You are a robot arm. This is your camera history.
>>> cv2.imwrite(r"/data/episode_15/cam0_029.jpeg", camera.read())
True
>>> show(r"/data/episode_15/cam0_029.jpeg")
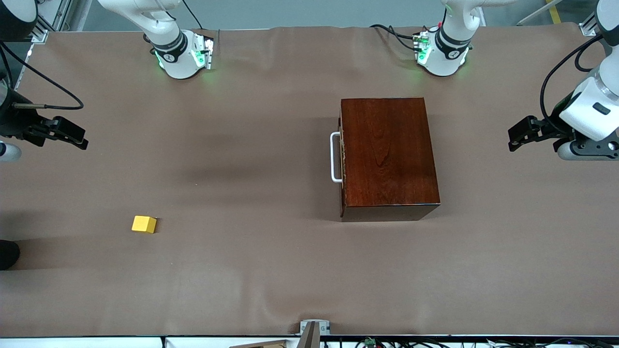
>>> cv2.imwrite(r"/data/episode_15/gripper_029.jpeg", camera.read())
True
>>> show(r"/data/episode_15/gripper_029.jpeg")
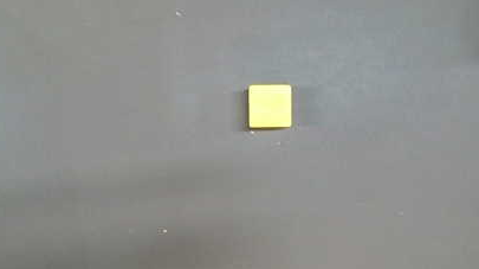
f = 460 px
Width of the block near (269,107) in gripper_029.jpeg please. 0.054m
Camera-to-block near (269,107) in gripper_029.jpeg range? 0.539m
